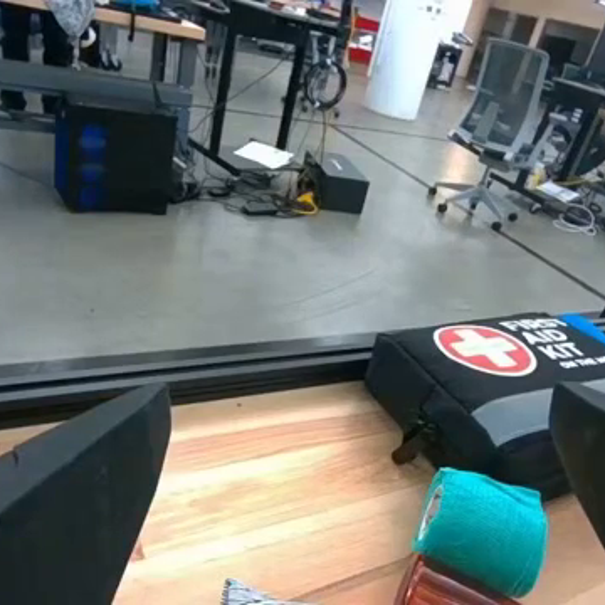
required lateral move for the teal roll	right
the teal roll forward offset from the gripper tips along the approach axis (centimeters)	10.4
